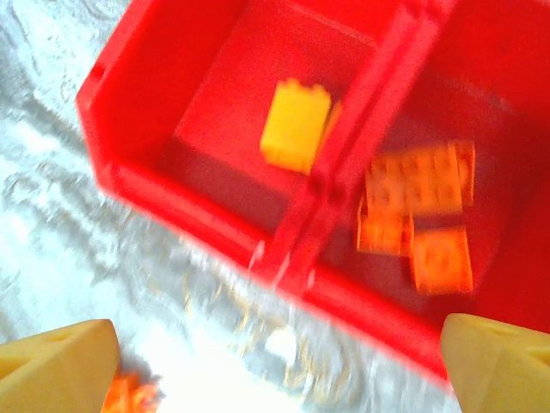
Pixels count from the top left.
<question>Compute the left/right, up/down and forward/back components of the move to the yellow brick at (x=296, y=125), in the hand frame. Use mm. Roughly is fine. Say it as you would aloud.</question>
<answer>Eleven millimetres to the right, then thirty-three millimetres up, then one hundred twenty-one millimetres forward</answer>
